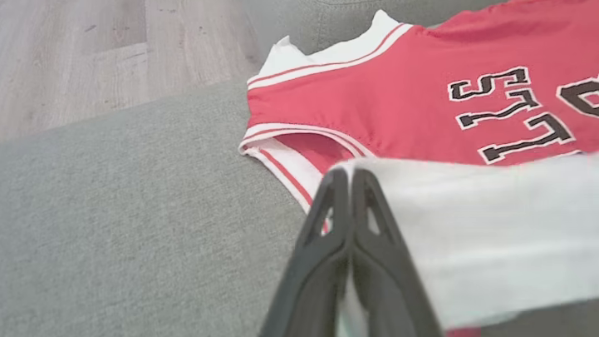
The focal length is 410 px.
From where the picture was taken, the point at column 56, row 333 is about 21 centimetres away.
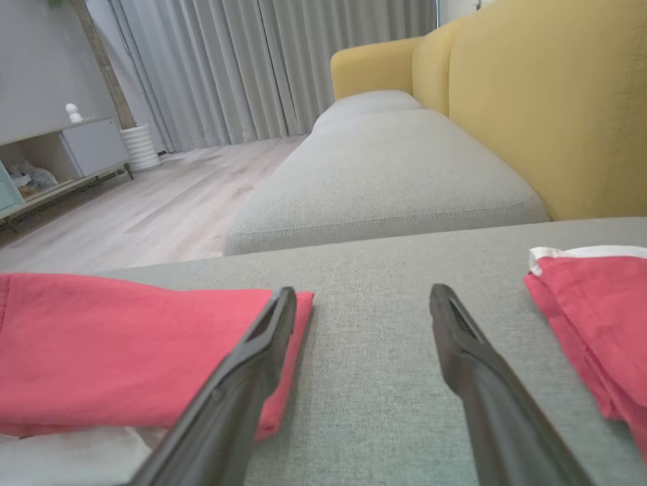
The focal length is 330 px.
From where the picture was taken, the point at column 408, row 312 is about 24 centimetres away.
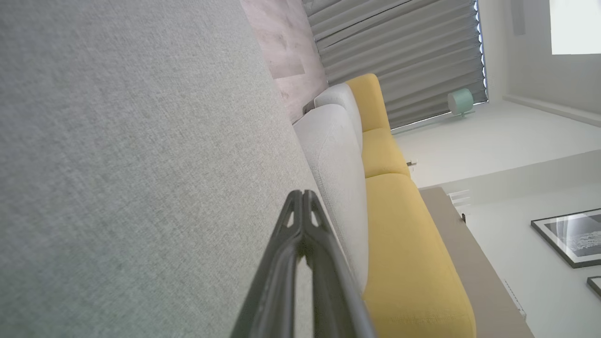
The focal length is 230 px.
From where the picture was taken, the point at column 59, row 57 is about 10 centimetres away.
